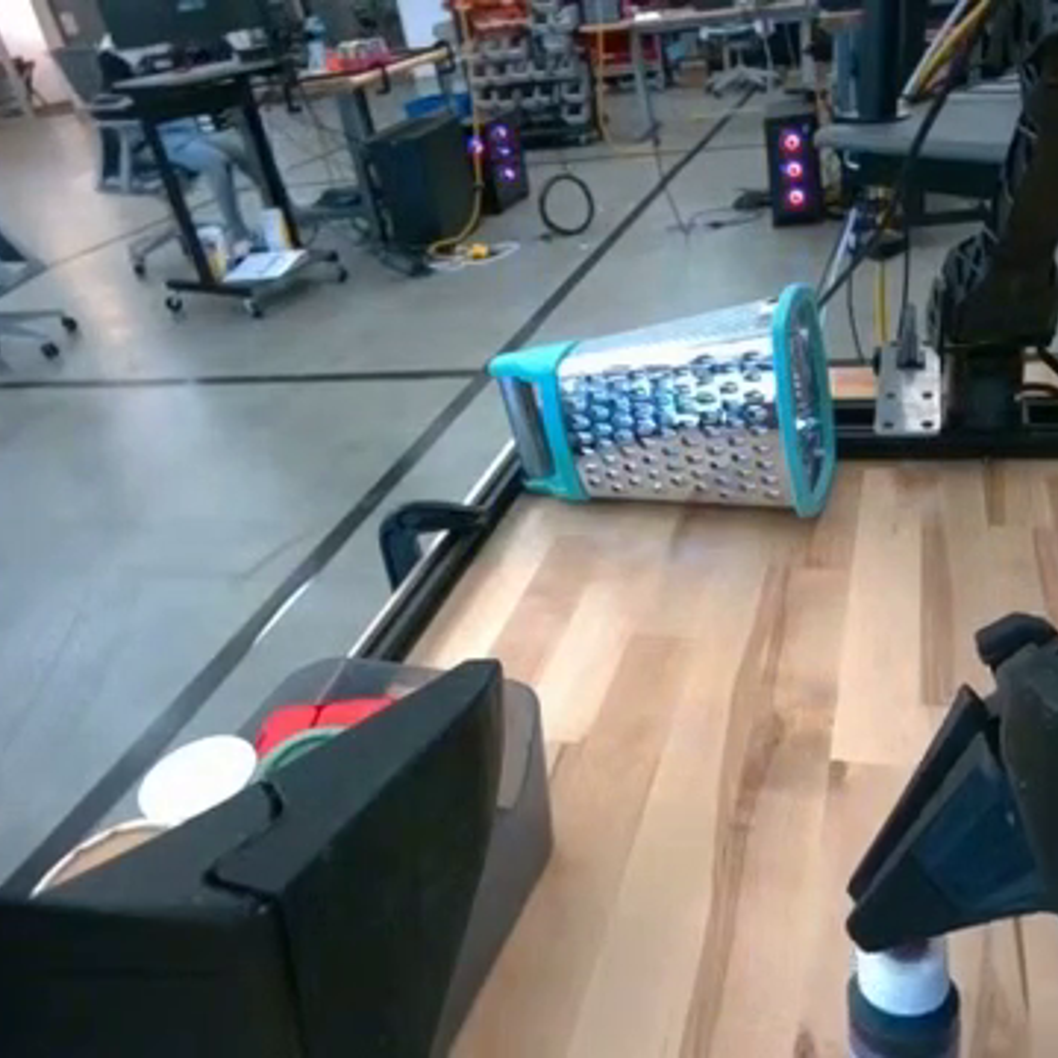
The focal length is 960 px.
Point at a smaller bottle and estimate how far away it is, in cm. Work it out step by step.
Location: (906, 1000)
Edge pixels: (847, 997), (956, 997)
Span in the image = 956 - 847 = 109 px
True span ~ 3.3 cm
Depth = focal length * true span / span in the image = 960 * 3.3 / 109 = 29.1 cm
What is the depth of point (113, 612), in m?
2.299
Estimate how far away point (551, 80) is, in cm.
538.1
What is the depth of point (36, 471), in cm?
302.9
